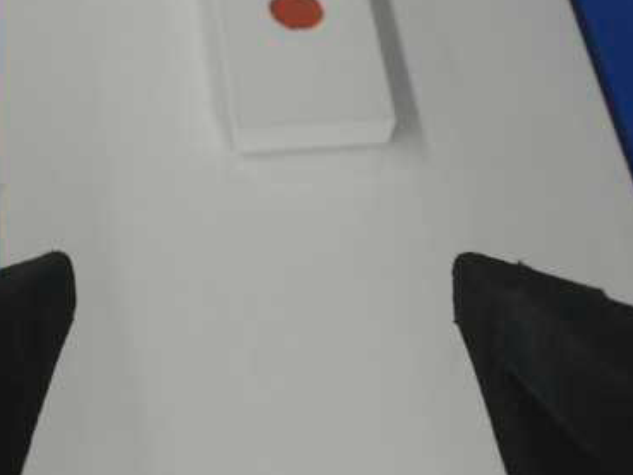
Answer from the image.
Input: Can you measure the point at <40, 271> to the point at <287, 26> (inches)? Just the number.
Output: 10.8
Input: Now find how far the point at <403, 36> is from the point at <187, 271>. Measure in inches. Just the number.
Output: 5.0
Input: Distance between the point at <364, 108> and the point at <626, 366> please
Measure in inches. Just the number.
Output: 11.4
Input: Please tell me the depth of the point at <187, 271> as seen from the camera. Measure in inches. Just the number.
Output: 14.5
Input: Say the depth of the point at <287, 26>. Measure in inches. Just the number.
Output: 15.8
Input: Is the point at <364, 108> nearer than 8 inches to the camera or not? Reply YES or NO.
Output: NO
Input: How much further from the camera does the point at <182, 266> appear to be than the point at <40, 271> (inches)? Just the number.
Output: 9.0
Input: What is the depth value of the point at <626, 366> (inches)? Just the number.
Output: 3.9
